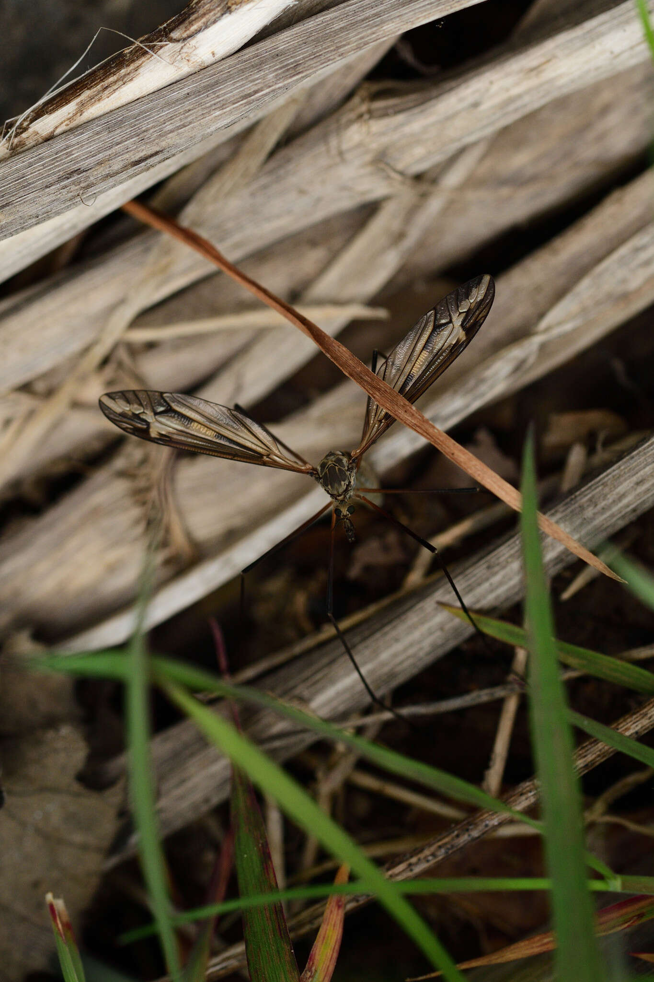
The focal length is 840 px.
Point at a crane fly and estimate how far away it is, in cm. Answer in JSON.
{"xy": [339, 462], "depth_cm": 8.5}
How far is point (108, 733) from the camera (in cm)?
10.3
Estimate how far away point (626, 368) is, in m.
0.10
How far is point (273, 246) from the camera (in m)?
0.10
